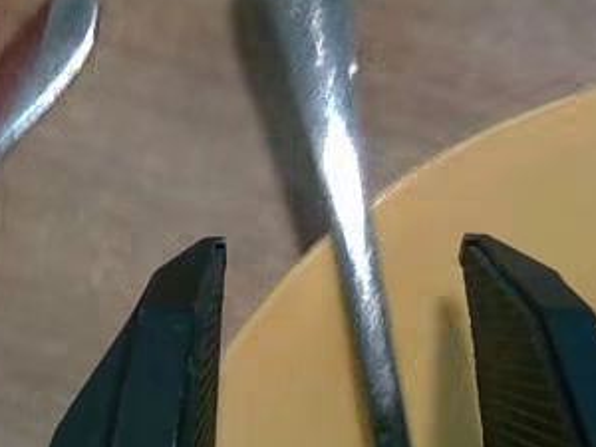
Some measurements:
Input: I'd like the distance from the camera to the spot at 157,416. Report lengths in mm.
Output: Roughly 74 millimetres.
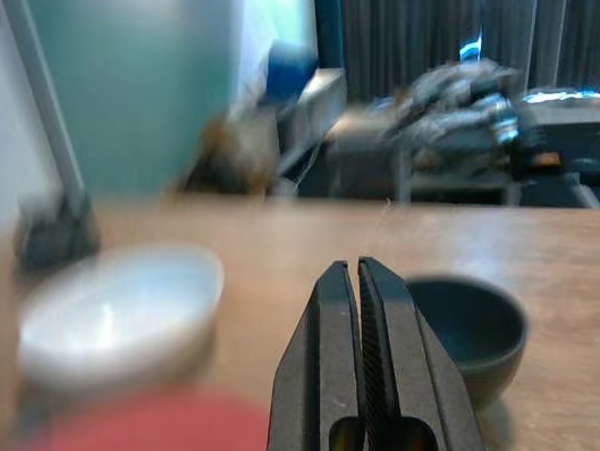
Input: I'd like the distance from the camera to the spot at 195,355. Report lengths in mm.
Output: Roughly 363 millimetres.
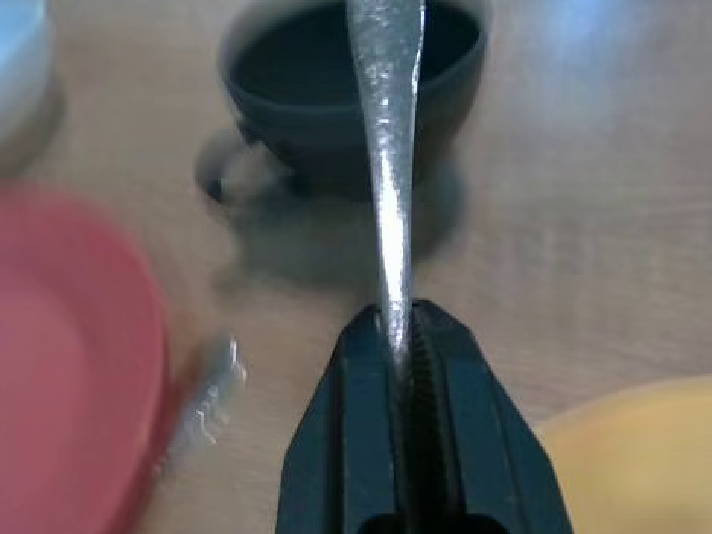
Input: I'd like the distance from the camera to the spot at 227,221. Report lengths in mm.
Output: Roughly 246 millimetres.
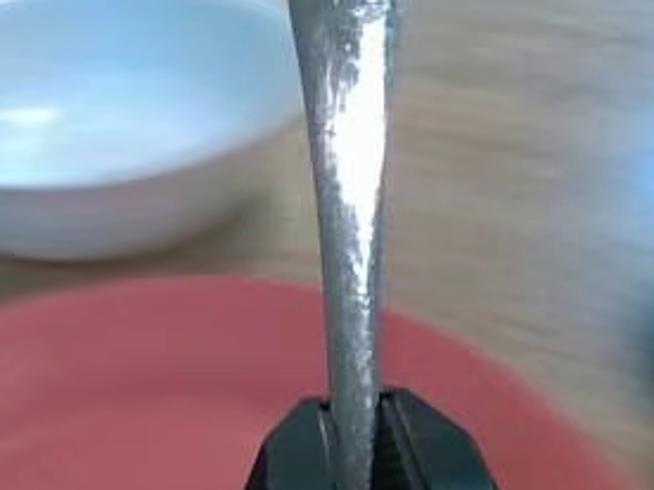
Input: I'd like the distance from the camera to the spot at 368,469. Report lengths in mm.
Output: Roughly 96 millimetres.
